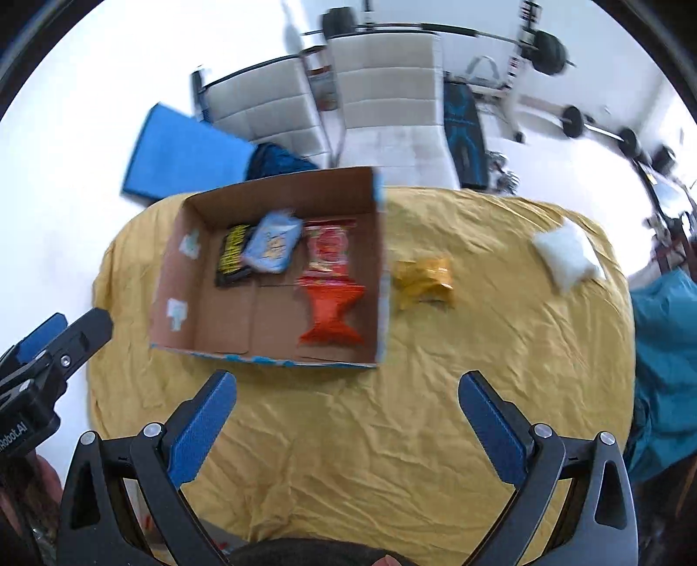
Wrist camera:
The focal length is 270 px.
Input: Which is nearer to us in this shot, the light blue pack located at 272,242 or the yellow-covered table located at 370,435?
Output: yellow-covered table
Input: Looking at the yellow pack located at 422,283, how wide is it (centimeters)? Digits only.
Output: 8.5
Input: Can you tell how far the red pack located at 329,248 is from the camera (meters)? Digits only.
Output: 0.377
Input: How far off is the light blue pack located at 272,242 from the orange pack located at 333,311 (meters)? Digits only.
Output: 0.137
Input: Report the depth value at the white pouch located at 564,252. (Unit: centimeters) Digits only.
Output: 28.9
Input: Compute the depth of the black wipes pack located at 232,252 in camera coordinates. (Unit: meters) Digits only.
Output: 0.414
